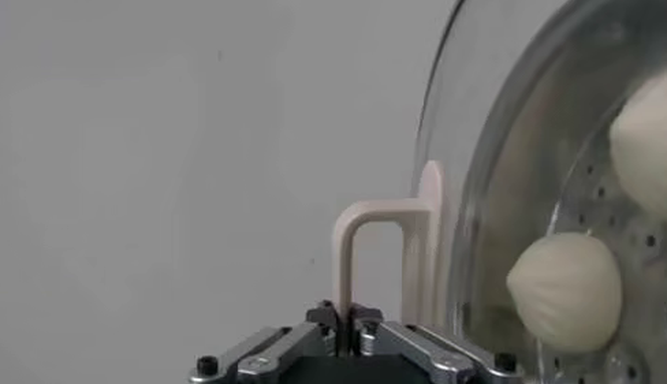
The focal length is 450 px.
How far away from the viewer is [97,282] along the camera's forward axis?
52.8cm

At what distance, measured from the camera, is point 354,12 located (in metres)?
0.517

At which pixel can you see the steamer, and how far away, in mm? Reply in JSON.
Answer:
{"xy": [643, 227], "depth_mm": 258}

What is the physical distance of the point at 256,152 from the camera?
0.524 m

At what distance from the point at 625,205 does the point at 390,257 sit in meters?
0.301

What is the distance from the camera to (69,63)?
1.645 feet

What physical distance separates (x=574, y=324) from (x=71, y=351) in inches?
21.76

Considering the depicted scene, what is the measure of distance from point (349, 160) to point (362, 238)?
9.5cm

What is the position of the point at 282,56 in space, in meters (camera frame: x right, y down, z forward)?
(-0.059, -0.154, 0.516)

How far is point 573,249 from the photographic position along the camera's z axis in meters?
0.277

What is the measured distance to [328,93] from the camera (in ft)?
1.717

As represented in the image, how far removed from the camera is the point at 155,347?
1.776ft

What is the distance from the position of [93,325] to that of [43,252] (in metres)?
0.107

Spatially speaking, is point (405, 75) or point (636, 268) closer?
point (636, 268)

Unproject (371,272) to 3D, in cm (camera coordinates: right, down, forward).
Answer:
(4.5, 9.9, 54.9)

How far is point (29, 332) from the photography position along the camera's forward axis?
1.736ft
